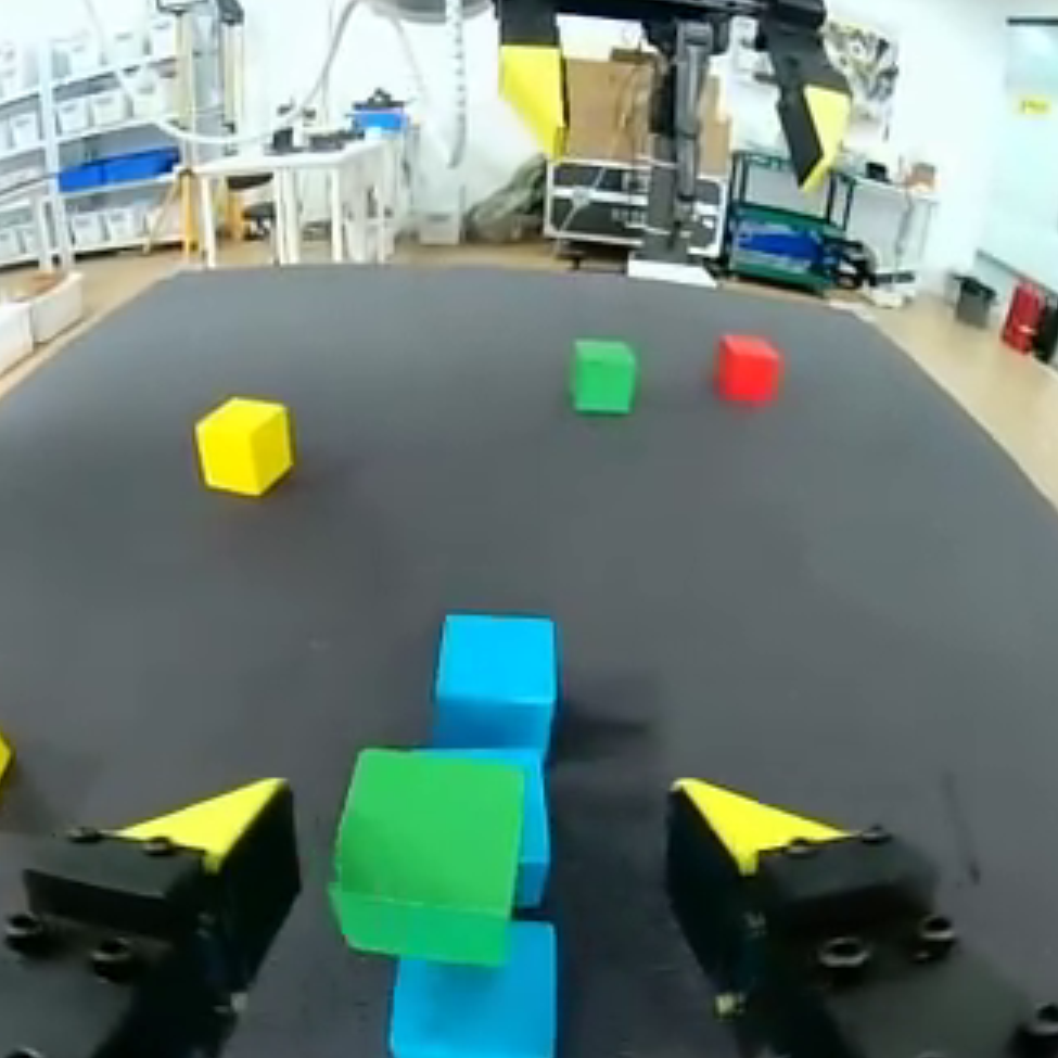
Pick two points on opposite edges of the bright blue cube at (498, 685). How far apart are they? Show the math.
Physical size ≈ 2.9 cm
Endpoints: (437, 685), (555, 685)
Apparent size = 555 - 437 = 118 px
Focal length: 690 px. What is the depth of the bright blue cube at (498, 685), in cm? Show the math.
Depth = focal length · physical size / apparent size = 690 · 2.9 / 118 = 17.0 cm
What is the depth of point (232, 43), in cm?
314.6
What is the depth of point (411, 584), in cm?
24.4
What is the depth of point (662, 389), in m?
0.39
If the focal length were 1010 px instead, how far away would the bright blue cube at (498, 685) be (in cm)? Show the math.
Depth = focal length · physical size / apparent size = 1010 · 2.9 / 118 = 24.8 cm
